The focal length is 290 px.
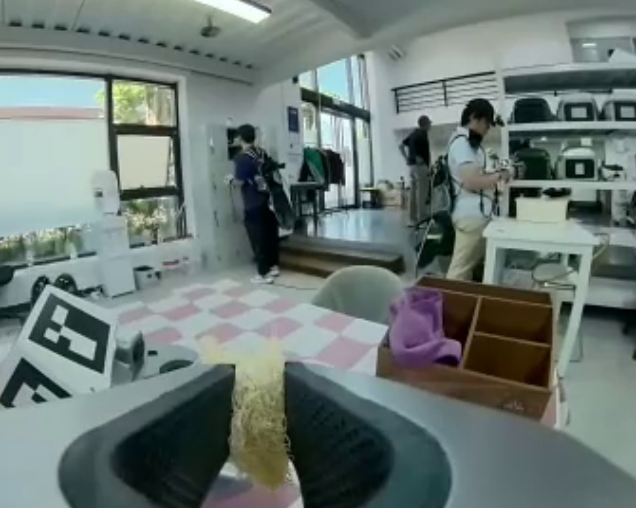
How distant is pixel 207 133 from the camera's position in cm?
299.8

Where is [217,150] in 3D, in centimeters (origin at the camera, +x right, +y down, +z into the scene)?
(-118.6, -124.3, 313.9)

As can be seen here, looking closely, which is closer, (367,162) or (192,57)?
(192,57)

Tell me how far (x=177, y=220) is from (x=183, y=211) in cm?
15.9

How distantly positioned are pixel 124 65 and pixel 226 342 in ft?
11.88

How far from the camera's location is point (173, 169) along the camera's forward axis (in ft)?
11.47

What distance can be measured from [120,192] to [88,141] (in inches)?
29.50

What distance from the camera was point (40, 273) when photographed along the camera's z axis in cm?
199.0

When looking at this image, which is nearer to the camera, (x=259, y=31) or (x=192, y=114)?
(x=259, y=31)

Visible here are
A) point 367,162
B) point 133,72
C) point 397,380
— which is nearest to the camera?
point 397,380

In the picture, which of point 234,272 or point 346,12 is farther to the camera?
point 234,272

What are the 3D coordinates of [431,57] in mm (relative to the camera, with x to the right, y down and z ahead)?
(3187, -5002, 6462)

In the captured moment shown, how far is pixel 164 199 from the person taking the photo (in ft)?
11.39

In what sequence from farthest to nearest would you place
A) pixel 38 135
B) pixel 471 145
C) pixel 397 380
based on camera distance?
pixel 38 135 > pixel 471 145 > pixel 397 380

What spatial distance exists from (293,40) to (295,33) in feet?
0.60

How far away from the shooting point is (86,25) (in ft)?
5.76

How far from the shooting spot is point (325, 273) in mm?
3250

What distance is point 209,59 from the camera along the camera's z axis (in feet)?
10.40

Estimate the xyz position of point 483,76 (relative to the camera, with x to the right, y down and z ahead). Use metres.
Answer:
(4.258, -4.197, 6.033)

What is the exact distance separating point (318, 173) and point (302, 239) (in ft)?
5.60

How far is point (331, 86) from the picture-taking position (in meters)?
5.44

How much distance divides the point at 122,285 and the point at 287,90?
402.8cm

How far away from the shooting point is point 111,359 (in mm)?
157
